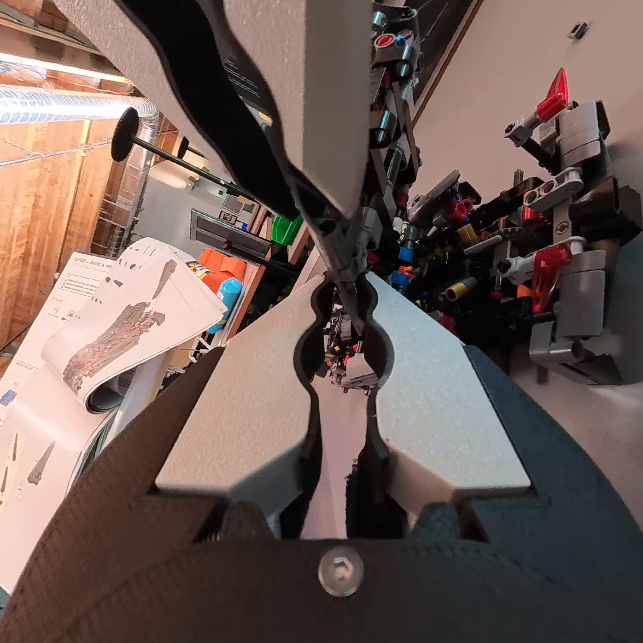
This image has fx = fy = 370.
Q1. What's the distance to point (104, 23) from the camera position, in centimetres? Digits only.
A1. 8

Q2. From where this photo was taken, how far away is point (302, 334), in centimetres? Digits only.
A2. 10

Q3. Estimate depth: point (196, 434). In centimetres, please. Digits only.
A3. 7

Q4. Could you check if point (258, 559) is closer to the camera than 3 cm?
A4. No

